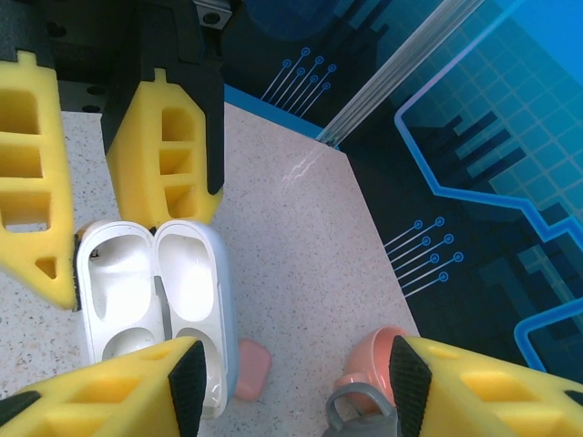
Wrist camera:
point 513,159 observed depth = 573 mm
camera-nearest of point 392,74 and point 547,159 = point 547,159
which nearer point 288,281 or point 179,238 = point 179,238
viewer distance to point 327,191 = 710 mm
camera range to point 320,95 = 802 mm
